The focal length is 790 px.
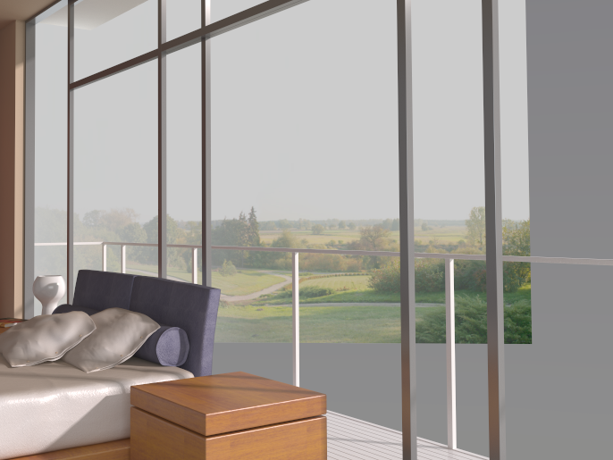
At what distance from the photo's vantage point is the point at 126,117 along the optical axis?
24154 millimetres

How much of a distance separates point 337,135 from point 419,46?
3.63m

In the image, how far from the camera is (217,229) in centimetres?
2410

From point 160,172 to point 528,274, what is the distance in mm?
20272

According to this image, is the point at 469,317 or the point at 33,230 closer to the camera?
the point at 33,230

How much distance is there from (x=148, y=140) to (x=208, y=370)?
69.2ft

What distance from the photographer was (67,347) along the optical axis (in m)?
3.90

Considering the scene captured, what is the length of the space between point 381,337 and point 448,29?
944cm

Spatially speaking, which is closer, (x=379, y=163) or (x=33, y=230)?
(x=33, y=230)

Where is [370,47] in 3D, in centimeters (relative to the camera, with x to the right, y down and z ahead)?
(194, -553, 2392)

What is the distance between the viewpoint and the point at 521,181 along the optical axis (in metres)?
23.8

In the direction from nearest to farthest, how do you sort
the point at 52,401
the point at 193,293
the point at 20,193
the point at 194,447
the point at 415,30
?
the point at 194,447
the point at 52,401
the point at 193,293
the point at 20,193
the point at 415,30

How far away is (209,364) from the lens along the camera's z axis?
3807 millimetres

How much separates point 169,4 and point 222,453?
2291cm

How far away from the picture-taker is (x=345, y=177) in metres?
24.0

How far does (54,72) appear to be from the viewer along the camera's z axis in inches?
953

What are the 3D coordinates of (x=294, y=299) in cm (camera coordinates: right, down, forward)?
(-8, 46, 525)

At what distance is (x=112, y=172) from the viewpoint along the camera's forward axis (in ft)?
79.4

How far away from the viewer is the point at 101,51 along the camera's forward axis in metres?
24.2

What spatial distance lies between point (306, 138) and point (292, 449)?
21222 mm

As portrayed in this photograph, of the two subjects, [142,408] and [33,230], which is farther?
[33,230]

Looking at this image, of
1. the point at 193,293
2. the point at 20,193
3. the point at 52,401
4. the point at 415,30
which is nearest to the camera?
the point at 52,401

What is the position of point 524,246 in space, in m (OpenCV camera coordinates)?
(6.45, 0.46, 23.84)
